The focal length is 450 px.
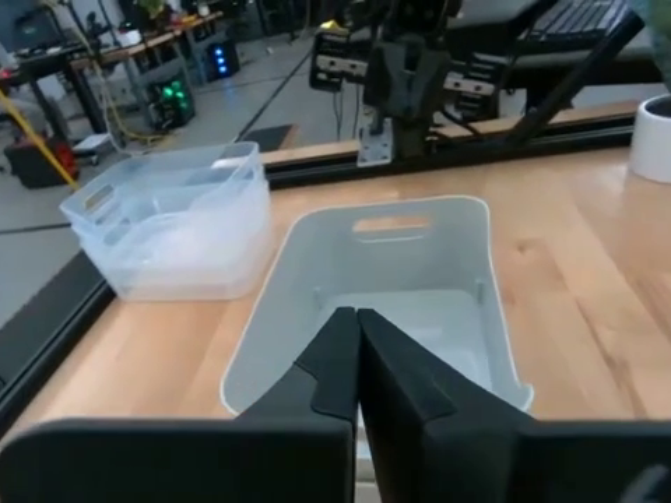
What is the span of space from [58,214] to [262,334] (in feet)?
11.051

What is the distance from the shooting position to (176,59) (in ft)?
13.844

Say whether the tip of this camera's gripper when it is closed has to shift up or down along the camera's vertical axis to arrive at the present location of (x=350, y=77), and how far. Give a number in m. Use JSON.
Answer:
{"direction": "up", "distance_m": 0.191}

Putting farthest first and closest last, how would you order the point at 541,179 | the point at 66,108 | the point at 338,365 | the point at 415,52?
1. the point at 66,108
2. the point at 541,179
3. the point at 415,52
4. the point at 338,365

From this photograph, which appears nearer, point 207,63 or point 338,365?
point 338,365

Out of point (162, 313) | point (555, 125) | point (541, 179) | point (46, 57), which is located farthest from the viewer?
point (46, 57)

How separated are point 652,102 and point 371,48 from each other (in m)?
0.373

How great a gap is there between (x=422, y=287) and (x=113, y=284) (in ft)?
1.157

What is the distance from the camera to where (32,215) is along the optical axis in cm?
309.9

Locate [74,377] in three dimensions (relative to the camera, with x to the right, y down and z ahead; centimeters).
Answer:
(-25.4, 12.3, 42.3)

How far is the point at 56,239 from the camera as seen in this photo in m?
2.676

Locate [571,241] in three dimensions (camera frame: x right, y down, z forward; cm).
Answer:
(23.7, -1.0, 46.9)

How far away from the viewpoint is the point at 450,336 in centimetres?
35.0

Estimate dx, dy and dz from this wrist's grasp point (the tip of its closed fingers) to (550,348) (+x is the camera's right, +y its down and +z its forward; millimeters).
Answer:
(162, 55, 249)

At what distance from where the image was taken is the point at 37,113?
3.620m

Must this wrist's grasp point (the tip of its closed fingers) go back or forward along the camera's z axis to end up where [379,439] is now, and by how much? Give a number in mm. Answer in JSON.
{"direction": "back", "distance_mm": 30}

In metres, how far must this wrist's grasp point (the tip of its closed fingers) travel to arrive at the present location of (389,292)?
0.285

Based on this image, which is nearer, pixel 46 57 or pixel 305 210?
pixel 305 210

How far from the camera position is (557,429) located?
0.118 feet

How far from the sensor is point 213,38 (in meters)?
4.632

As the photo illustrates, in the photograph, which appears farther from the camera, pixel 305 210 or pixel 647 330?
pixel 305 210

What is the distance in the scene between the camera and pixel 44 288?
2.164m

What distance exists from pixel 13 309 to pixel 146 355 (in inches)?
85.00

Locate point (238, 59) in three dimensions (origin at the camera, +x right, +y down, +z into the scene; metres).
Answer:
(-1.074, -2.112, 4.929)

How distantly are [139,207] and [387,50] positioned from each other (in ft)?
1.202

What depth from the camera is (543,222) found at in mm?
506

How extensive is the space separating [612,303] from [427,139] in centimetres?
36.8
